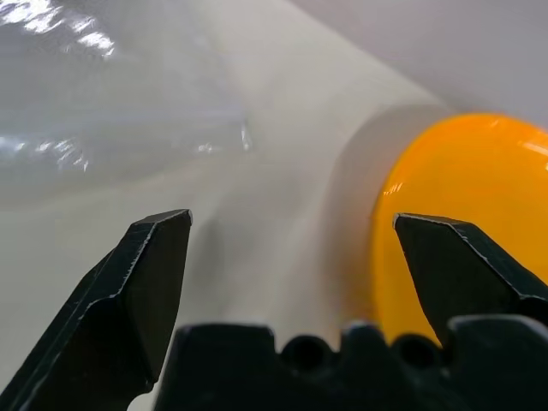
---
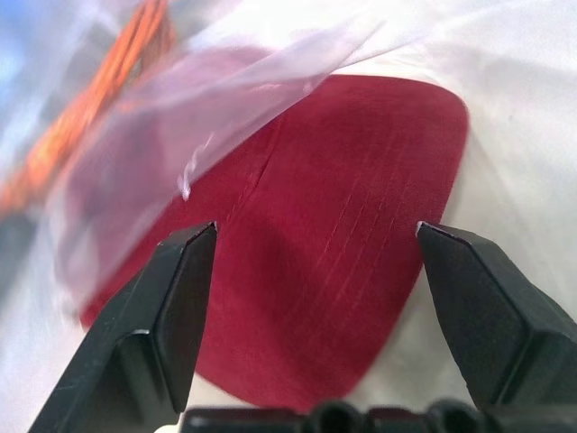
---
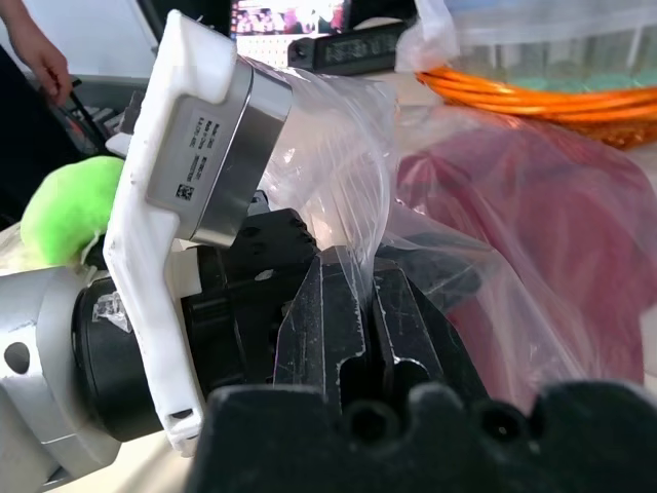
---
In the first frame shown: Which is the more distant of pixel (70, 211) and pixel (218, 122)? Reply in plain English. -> Of pixel (70, 211) and pixel (218, 122), the one farther from the camera is pixel (218, 122).
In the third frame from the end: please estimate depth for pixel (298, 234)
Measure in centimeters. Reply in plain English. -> The camera is separated from pixel (298, 234) by 14.3 cm.
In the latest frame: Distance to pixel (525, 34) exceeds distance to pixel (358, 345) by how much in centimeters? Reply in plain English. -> The difference in camera distance, pixel (525, 34) minus pixel (358, 345), is 23.8 cm.
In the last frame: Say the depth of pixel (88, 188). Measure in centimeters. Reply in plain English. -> The depth of pixel (88, 188) is 33.4 cm.
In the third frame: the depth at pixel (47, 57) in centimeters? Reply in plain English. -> Pixel (47, 57) sits 77.0 cm from the camera.
